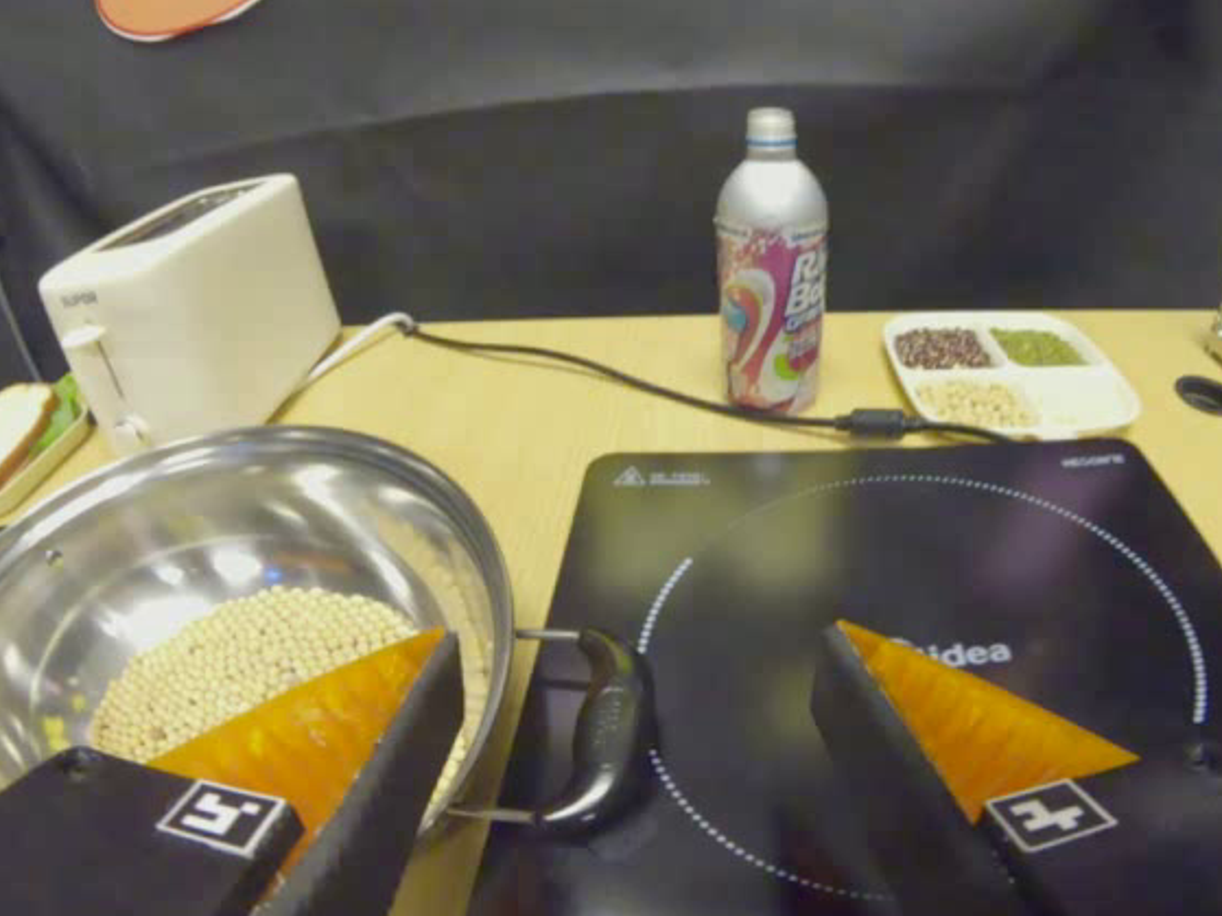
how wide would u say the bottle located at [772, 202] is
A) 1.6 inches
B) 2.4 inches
B)
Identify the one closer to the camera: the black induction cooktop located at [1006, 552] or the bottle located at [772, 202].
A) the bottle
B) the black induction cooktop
B)
